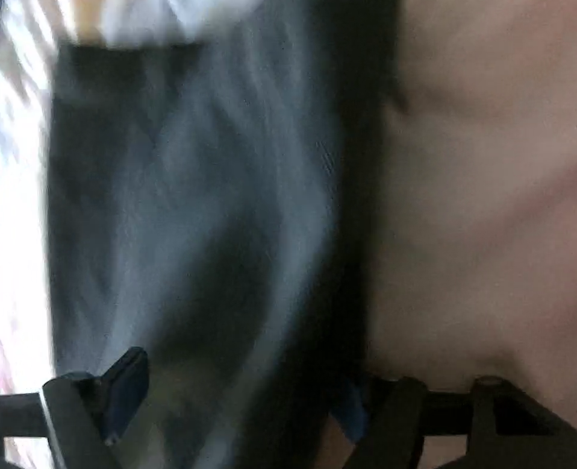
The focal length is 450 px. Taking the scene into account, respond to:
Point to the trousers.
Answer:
[213,191]

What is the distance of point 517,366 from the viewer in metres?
0.109

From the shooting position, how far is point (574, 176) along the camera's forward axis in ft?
0.312

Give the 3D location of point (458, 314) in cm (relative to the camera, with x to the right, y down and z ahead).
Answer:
(4.9, 2.2, 12.1)

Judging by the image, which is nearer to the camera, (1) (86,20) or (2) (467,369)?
(2) (467,369)

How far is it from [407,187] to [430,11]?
0.055 meters

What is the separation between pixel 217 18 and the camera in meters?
0.197

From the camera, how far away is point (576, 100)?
0.093 meters

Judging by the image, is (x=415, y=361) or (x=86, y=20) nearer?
(x=415, y=361)

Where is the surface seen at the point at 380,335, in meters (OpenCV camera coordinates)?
(0.029, 0.031, 0.136)

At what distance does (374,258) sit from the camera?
0.449 ft

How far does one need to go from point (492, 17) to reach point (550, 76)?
0.024 meters

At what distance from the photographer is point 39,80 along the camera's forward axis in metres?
0.399

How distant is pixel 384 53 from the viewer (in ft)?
0.411

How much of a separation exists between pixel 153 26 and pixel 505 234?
0.742 ft

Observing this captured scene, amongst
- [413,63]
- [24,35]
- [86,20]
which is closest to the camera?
[413,63]

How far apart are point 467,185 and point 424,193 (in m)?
0.014

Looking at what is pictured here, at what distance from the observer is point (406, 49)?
127 millimetres
